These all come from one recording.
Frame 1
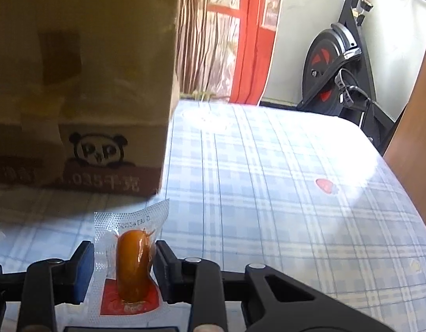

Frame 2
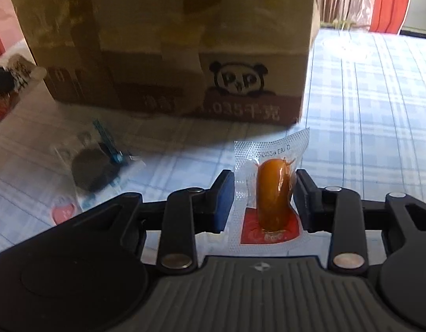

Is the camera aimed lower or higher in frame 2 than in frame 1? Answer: lower
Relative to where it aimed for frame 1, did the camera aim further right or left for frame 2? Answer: left
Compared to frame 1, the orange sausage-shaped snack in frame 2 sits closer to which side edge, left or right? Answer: right
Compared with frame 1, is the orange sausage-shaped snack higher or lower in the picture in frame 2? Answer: higher
